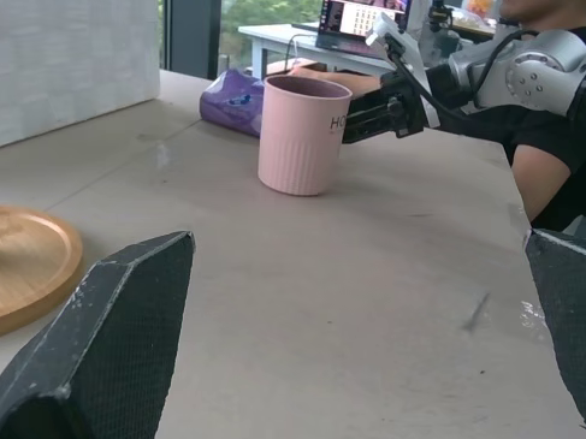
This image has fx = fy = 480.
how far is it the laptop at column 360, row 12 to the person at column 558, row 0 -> 83.6 cm.
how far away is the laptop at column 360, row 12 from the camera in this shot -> 151.7 cm.
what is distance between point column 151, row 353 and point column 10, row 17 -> 45.5 cm.
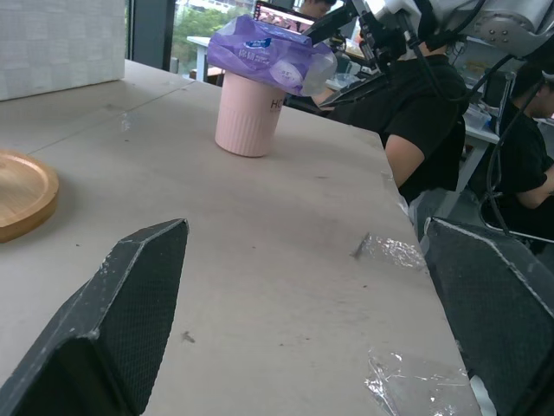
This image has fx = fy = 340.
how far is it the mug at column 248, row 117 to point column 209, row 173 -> 8.6 cm.
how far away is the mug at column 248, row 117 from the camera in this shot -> 40.5 cm.
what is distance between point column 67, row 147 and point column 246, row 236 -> 21.7 cm.
